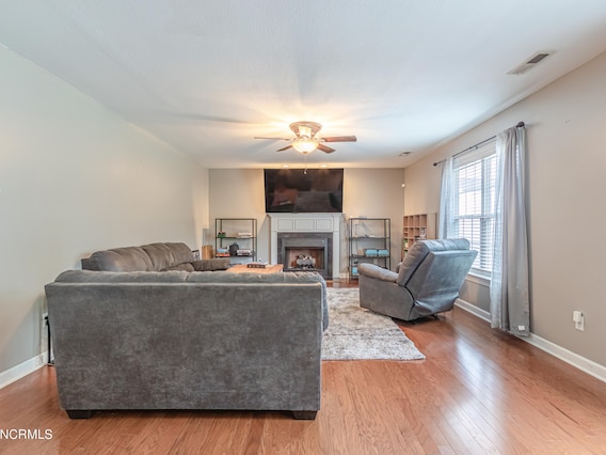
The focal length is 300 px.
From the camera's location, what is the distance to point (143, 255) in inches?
144

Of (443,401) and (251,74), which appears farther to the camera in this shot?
(251,74)

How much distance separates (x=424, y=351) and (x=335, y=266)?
423 cm

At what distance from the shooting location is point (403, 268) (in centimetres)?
360

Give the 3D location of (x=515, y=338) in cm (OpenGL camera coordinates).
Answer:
(230, -120, -330)

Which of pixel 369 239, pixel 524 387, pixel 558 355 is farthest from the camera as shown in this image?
pixel 369 239

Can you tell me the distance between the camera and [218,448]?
163 cm

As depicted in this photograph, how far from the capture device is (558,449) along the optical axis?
1646mm

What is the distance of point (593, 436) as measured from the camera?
5.73 feet

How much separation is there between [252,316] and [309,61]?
6.71 ft

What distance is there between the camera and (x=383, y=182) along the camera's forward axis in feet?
23.5

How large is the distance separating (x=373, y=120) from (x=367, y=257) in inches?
154

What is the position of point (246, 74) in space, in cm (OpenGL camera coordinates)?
(-50, 136, -267)

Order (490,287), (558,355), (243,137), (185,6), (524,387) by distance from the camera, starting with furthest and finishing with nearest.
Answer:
(243,137)
(490,287)
(558,355)
(524,387)
(185,6)

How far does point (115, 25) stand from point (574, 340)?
4.36m

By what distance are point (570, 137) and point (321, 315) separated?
9.11 ft

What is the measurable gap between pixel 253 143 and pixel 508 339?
14.1 ft

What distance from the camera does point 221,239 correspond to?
723 cm

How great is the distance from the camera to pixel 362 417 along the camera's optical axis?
1918 millimetres

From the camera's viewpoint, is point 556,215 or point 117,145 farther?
point 117,145

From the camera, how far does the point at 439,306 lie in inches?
151

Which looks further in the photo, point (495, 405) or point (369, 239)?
point (369, 239)

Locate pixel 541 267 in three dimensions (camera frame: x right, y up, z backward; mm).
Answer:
(2360, -396, -3026)
